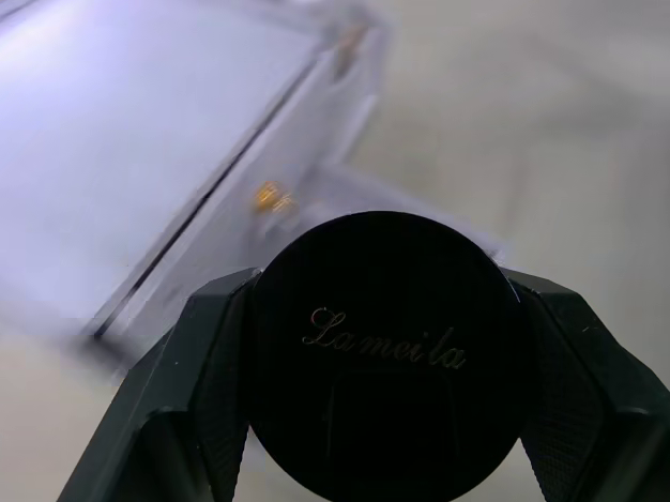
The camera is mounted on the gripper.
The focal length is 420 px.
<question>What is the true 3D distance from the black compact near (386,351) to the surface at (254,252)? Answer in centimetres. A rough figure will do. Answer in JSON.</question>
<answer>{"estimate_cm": 12}</answer>
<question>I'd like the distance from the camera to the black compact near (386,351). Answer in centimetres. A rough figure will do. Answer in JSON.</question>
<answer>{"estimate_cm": 7}</answer>
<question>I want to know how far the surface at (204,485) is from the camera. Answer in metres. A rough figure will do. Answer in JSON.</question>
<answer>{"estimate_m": 0.06}</answer>
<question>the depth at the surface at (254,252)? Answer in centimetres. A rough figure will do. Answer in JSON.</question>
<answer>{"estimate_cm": 18}</answer>
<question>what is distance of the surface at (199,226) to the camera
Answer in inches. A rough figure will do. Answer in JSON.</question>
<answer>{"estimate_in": 6}</answer>
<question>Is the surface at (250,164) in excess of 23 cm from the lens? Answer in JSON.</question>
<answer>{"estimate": false}</answer>
